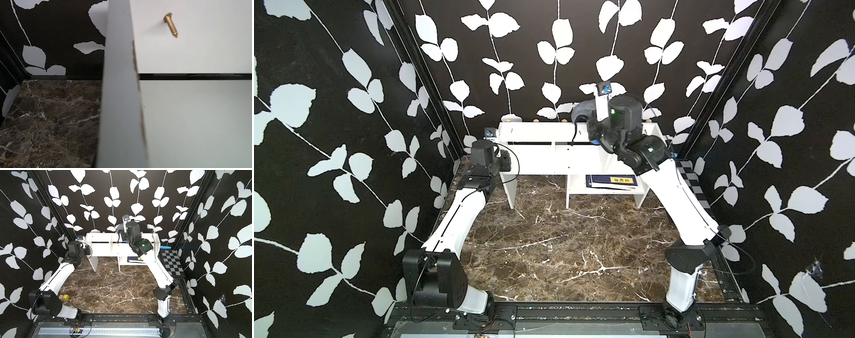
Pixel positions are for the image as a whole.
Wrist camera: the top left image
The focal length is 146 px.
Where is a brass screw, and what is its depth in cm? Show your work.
Location: (171, 25)
Opposite edges: (167, 14), (173, 36)
Apparent size = sqrt((173 - 167)^2 + (36 - 14)^2) = 23 px
Actual size: about 1.6 cm
Depth = focal length * actual size / apparent size = 146 * 1.6 / 23 = 10.2 cm
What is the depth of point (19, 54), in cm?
45.5
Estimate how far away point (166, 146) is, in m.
0.125
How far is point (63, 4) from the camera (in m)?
0.343
